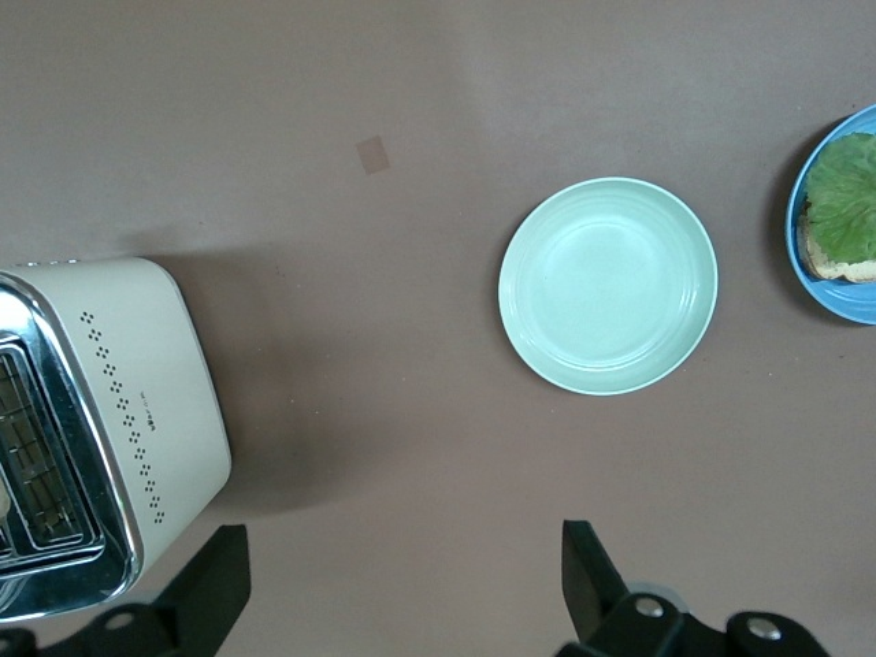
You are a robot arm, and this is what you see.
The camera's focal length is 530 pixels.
Q: Trimming one side off the image so that the toaster stays in, which side goes, the left or right?
A: right
Q: Which direction, left or right, in the camera's frame, would you tell someone to slide the toaster so it sits level with the gripper side to side?
A: right
